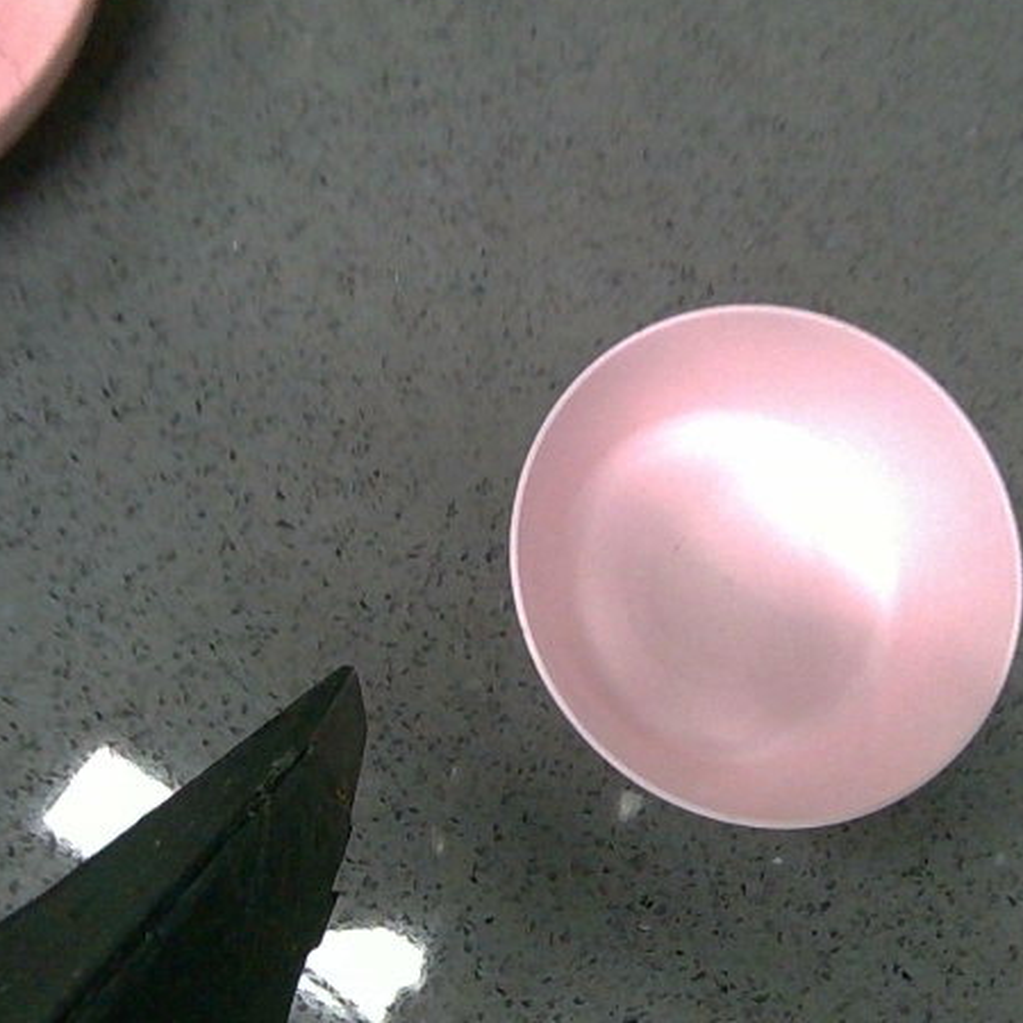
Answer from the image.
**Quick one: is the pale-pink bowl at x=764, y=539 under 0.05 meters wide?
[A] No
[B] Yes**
A

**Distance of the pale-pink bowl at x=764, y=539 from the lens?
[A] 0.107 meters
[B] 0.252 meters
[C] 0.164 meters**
B

